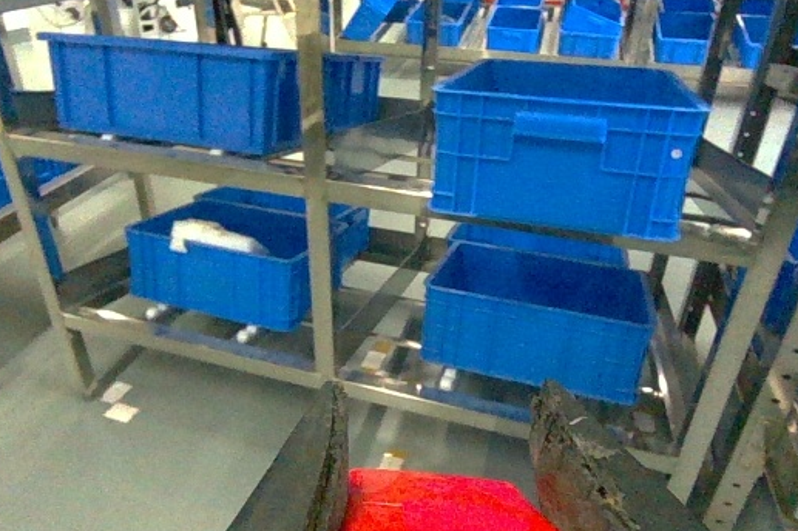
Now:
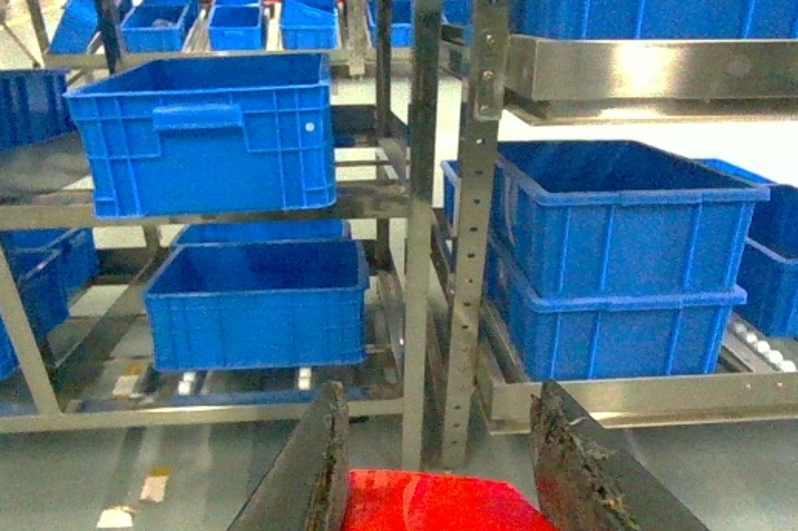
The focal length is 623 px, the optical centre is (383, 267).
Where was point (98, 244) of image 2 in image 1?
[370, 222]
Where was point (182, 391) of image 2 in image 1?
[443, 386]
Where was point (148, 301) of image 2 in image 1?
[431, 292]
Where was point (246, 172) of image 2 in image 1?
[592, 190]
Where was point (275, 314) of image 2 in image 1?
[551, 332]
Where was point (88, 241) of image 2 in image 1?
[365, 219]
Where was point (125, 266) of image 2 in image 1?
[390, 247]
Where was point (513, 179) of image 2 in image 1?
out of view
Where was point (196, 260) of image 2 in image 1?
[469, 257]
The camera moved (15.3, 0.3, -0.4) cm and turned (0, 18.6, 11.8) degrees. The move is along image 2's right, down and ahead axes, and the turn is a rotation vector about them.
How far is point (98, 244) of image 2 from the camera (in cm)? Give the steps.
Match in image 1: (370, 222)
Lens distortion: small
With the camera's turn undone = (370, 222) rotated by (0, -18.6, -11.8) degrees = (150, 245)
Shift in x = 150 − 98 = 52 px
Pixels from centre = 150 − 383 = -233 px
Depth = (focal length × move right − pixels from centre × move ahead) / shift = (623 × 15.3 − (-233) × (-0.4)) / 52 = (9531.9 − 93.2) / 52 = 9438.7 / 52 = 181.5 cm
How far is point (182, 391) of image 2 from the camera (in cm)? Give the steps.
Match in image 1: (443, 386)
Lens distortion: small
With the camera's turn undone = (443, 386) rotated by (0, -18.6, -11.8) degrees = (263, 394)
Shift in x = 263 − 182 = 81 px
Pixels from centre = 263 − 383 = -120 px
Depth = (focal length × move right − pixels from centre × move ahead) / shift = (623 × 15.3 − (-120) × (-0.4)) / 81 = (9531.9 − 48) / 81 = 9483.9 / 81 = 117.1 cm
